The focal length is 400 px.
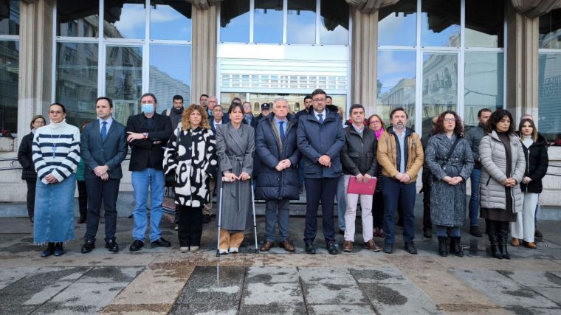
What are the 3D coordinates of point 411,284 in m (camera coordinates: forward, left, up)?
(4.06, -1.34, -1.30)

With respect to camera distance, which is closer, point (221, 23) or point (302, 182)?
point (302, 182)

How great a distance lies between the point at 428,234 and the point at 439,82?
5442 mm

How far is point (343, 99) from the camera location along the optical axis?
10438 mm

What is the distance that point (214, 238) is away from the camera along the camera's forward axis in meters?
6.12

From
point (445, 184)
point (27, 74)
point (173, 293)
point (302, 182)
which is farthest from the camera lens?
point (27, 74)

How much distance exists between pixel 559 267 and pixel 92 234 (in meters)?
5.97

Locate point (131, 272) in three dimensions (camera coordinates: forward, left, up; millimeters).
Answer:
(4387, 1639, -1269)

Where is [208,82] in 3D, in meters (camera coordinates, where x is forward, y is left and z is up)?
(9.80, 1.77, 1.85)

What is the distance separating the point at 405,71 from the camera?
34.1 feet

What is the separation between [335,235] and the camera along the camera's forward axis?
6.50 meters

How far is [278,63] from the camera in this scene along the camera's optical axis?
33.8 feet

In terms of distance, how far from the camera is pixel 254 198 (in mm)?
5613

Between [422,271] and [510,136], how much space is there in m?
2.44

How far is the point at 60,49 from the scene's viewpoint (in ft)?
32.9

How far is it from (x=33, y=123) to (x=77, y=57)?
3.73 m

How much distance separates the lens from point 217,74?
33.3 ft

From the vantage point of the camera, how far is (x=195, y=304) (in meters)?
3.46

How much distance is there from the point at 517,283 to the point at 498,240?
126cm

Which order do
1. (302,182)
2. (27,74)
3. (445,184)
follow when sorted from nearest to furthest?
(445,184)
(302,182)
(27,74)

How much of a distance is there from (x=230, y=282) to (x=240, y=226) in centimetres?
126

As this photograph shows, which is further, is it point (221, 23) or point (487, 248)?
point (221, 23)

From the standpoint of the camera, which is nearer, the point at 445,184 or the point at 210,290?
the point at 210,290
